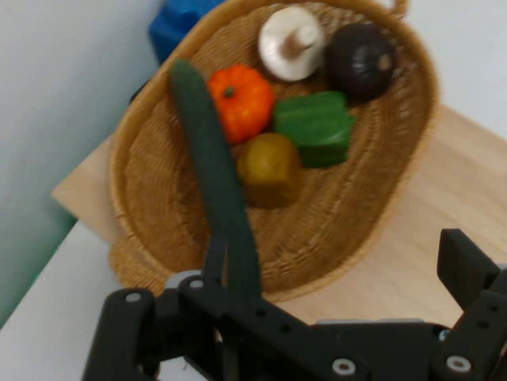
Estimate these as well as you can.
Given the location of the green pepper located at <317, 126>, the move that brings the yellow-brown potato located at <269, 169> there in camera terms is 1.9 inches right, 1.7 inches up and 1.9 inches forward.
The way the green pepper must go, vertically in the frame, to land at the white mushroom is up.
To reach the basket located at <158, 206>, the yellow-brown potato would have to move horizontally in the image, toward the left.
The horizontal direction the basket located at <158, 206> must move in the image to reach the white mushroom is right.
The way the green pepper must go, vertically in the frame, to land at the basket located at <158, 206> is down.
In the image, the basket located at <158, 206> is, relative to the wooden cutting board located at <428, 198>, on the left.
